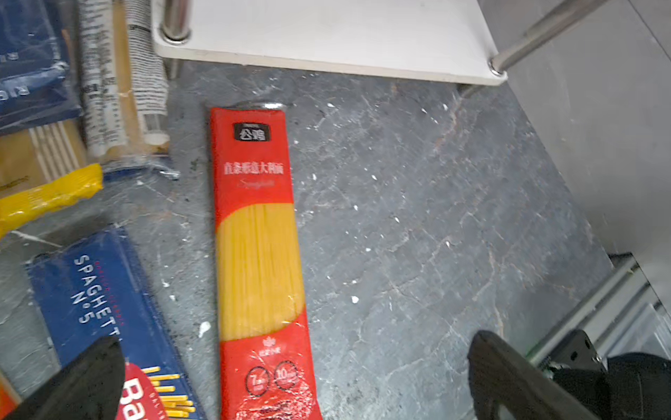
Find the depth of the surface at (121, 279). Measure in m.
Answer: 0.276 m.
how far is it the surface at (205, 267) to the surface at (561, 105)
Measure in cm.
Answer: 65.7 cm.
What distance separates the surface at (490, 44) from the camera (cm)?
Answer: 55.2 cm.
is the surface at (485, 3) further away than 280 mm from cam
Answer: Yes.
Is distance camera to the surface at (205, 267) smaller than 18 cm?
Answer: No.
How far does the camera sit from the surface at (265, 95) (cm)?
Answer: 41.6 cm.
